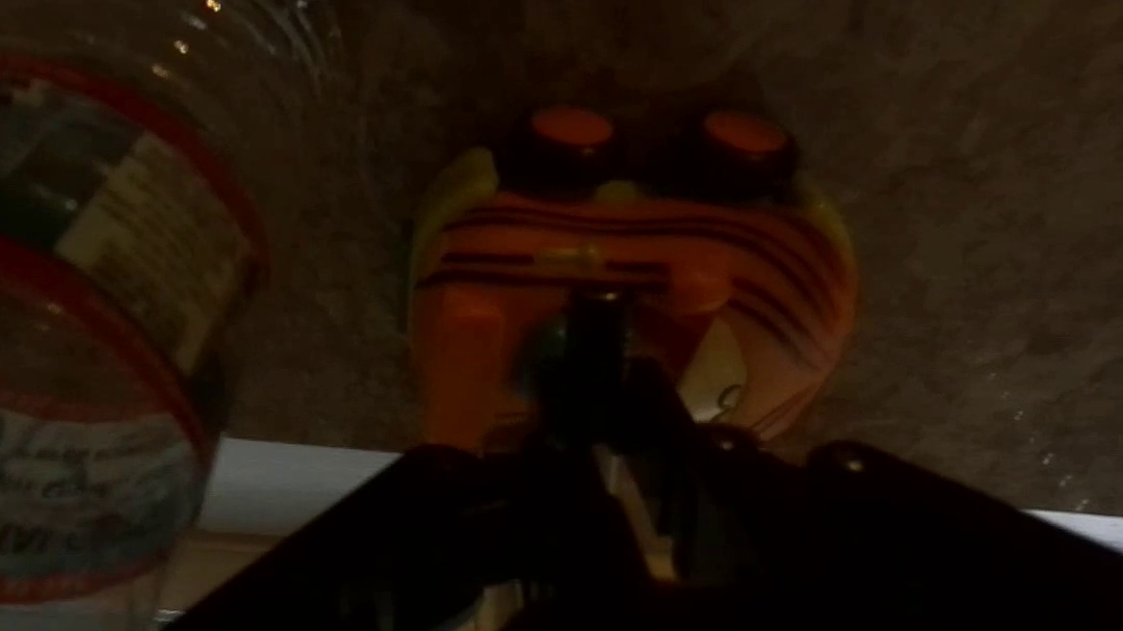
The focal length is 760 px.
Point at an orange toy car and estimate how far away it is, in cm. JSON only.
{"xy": [700, 232], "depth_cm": 17.9}
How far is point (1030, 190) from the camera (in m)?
0.216
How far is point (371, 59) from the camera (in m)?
0.194
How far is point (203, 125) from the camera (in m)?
0.105
